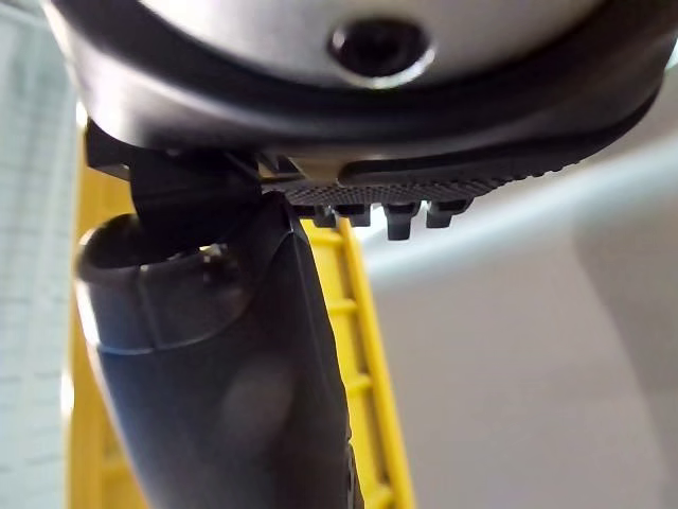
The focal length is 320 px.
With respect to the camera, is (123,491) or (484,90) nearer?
(484,90)

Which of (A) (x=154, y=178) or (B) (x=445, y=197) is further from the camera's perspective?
(B) (x=445, y=197)

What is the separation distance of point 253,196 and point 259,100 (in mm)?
18

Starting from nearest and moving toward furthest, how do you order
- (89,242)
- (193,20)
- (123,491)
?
(193,20)
(89,242)
(123,491)

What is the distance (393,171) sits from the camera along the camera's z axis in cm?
6.2

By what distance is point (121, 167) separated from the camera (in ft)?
0.212

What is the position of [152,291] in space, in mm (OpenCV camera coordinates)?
(-31, 5, 52)

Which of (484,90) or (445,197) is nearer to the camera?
(484,90)

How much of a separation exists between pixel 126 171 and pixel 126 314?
0.101 ft

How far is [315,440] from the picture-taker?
0.228 ft

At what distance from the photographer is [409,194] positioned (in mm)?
77

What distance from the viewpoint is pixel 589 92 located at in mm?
51

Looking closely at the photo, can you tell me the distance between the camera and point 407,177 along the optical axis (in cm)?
6.6

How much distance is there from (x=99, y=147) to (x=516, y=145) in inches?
3.24

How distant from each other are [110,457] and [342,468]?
0.179 metres

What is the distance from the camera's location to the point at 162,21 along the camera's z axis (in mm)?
42

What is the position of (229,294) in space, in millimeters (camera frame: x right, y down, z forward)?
(-20, 6, 55)

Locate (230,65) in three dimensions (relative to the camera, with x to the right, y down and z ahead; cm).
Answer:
(-1.7, -2.8, 4.6)

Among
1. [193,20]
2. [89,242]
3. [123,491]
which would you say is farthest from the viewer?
[123,491]

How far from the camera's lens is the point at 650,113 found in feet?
1.638

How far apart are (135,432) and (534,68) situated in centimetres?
9.4

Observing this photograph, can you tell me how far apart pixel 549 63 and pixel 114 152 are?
0.080 m

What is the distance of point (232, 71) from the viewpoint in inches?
1.84
